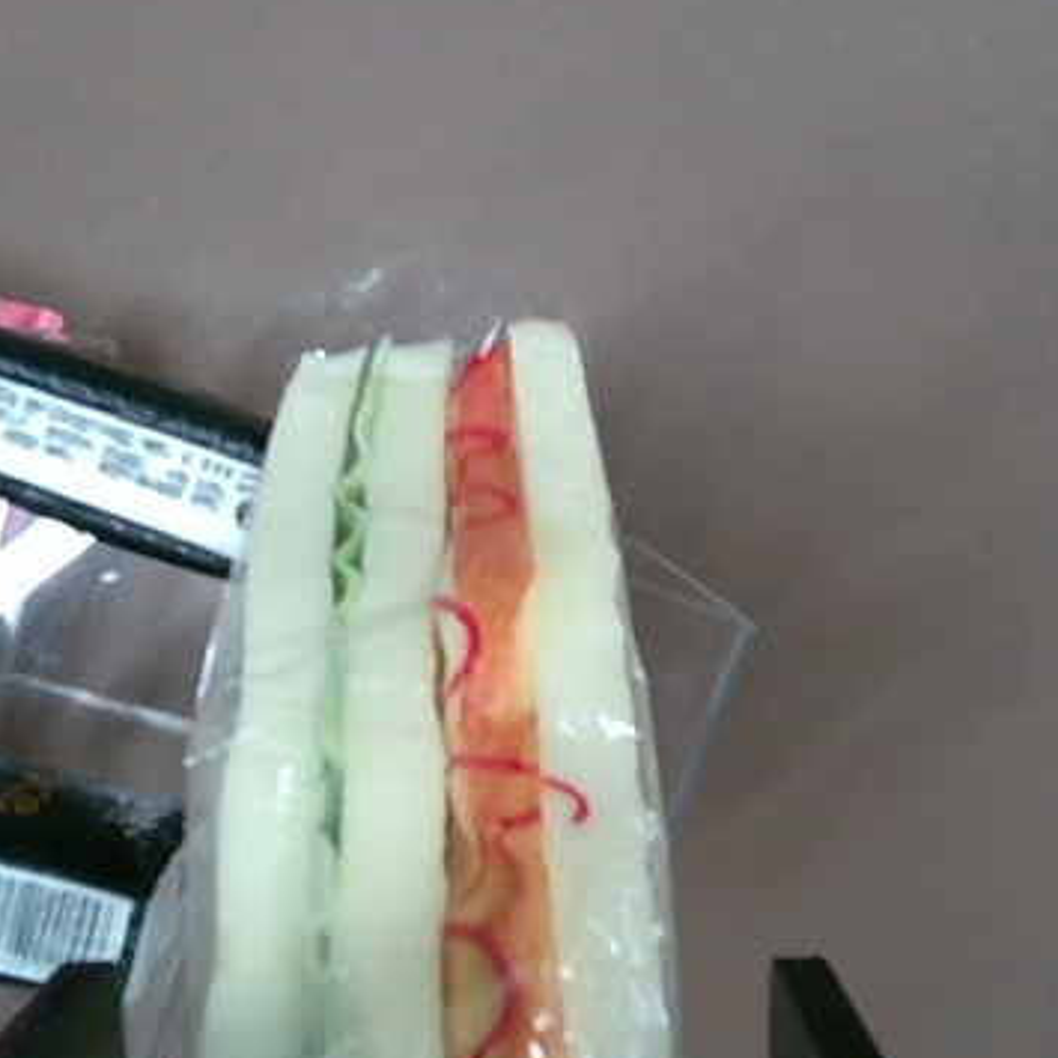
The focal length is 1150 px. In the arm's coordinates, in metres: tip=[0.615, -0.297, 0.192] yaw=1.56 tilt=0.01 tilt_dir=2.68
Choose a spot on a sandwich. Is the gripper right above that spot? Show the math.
Sandwich: pixel (442, 847)
Spot straight below the gripper: (456, 974)
Error right in the picture ≈ 0.000 m
Error up in the picture ≈ 0.025 m
Picture right, in the arm's axes = (cos(yaw), sin(yaw)) = (cos(1.56), sin(1.56)) = (0.011, 1.000)
Picture up, in the arm's axes = (-sin(yaw), cos(yaw)) = (-1.000, 0.011)
Move = error right * picture right + error up * picture up = 0.000 * (0.011, 1.000) + 0.025 * (-1.000, 0.011) = (-0.025, 0.000) m
Target = tip + move = (0.615, -0.297) + (-0.025, 0.000) = (0.590, -0.297) m
Distance to move = sqrt((-0.025)^2 + 0.000^2) = 0.025 m
Lined up (within 0.02 m)? 0.025 >= 0.02, so no
